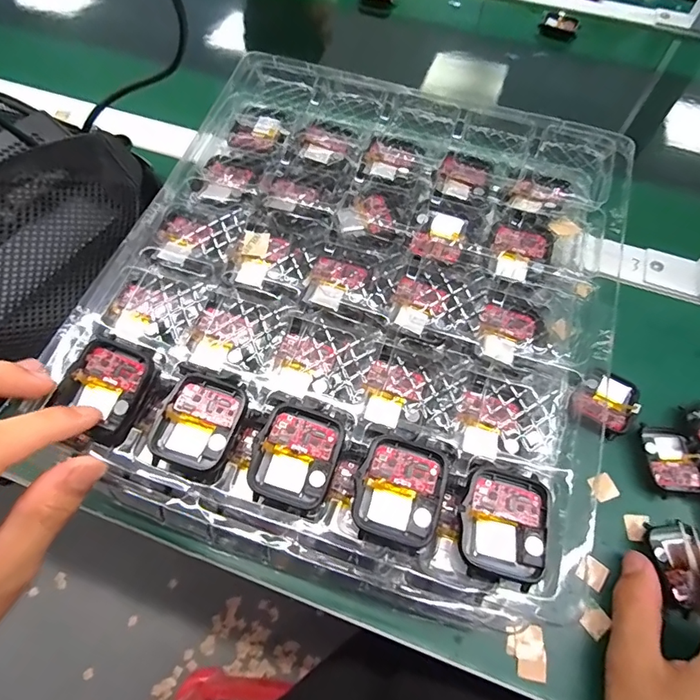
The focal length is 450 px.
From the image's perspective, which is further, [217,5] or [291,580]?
[217,5]

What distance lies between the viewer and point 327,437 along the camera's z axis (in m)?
0.21

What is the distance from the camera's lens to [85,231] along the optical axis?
311mm

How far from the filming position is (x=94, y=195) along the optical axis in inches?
12.49

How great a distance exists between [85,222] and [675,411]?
0.42 meters

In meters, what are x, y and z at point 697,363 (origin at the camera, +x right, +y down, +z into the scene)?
(0.261, 0.010, 0.340)

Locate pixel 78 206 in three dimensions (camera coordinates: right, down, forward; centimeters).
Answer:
(-18.4, -9.8, 30.7)

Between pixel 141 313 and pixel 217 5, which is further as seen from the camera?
pixel 217 5

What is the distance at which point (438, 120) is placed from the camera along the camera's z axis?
30.8 cm

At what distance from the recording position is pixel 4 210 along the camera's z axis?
0.903 feet

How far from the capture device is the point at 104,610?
86.9cm

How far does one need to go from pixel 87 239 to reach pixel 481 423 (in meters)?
0.29

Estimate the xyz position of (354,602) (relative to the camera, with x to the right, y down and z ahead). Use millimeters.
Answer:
(2, 143, 256)

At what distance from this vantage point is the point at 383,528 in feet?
0.65

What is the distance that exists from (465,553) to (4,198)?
32.3 cm

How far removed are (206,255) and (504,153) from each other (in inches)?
8.13

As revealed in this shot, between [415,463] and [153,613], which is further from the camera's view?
[153,613]

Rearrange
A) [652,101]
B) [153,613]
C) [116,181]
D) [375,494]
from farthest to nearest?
1. [153,613]
2. [652,101]
3. [116,181]
4. [375,494]

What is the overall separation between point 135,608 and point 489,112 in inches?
39.84

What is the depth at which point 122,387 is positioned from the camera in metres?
0.22

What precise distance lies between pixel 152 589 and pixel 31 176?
2.838ft

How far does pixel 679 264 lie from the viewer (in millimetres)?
376

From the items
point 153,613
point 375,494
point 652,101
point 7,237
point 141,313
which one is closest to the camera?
point 375,494
